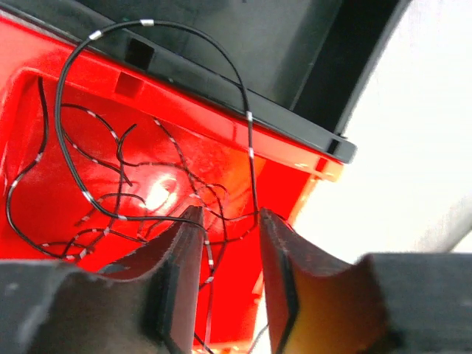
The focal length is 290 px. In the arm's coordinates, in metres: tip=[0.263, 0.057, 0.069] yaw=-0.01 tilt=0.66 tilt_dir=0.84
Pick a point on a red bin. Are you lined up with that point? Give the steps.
Red bin: at (284, 173)
Where the gripper would land if lowered vertically: (193, 178)
Offset right in the image ≈ 0.058 m
Offset up in the image ≈ 0.001 m
Image right, in the arm's axes = (cos(yaw), sin(yaw)) = (cos(-0.01), sin(-0.01)) = (1.000, -0.010)
Image up, in the arm's axes = (-sin(yaw), cos(yaw)) = (0.010, 1.000)
Move = offset right * image right + offset up * image up = 0.058 * (1.000, -0.010) + 0.001 * (0.010, 1.000) = (0.058, 0.000) m
Target = tip + move = (0.263, 0.057) + (0.058, 0.000) = (0.321, 0.057) m
Length of the move = sqrt(0.058^2 + 0.000^2) = 0.058 m
Lined up (within 0.02 m)? 0.058 >= 0.02, so no
